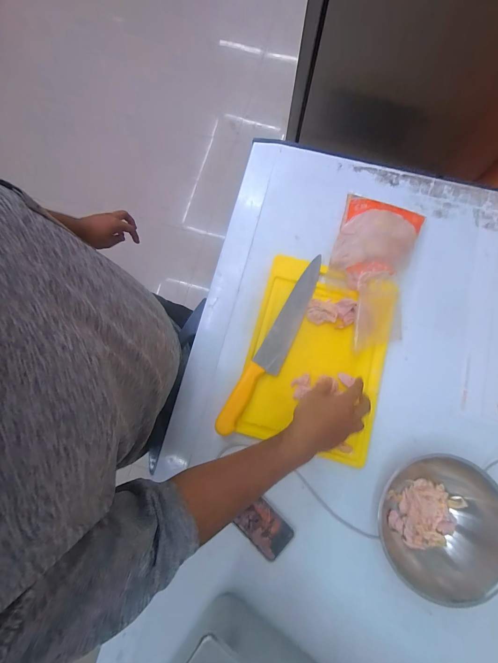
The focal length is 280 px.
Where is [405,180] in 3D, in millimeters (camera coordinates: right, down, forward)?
(337, -326, 614)

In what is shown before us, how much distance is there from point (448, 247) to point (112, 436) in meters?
0.714

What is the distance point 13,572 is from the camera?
18.2cm

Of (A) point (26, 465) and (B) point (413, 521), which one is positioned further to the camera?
(B) point (413, 521)

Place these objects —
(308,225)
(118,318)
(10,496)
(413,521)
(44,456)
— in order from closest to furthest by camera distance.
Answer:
(10,496)
(44,456)
(118,318)
(413,521)
(308,225)

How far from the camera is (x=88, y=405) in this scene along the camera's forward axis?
0.245 metres

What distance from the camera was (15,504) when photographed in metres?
0.189

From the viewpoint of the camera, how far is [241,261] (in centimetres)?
58.0

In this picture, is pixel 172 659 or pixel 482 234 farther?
pixel 482 234

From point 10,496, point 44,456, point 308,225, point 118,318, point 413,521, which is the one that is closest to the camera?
point 10,496

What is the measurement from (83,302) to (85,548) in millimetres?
217

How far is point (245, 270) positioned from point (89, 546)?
468 mm

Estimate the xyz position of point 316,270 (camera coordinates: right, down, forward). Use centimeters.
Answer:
(13.0, -11.9, 55.1)

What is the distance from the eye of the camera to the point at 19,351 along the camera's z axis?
7.83 inches

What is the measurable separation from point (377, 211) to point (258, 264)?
25.1cm

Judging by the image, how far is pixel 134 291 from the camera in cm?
38.0

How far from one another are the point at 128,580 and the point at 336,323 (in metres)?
0.455

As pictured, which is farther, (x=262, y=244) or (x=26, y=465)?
(x=262, y=244)

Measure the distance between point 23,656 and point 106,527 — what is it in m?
0.089

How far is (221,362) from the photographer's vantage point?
53.6cm

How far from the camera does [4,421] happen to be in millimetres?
186

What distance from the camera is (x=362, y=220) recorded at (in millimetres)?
546

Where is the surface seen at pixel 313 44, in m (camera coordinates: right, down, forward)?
(0.214, -0.953, 0.946)
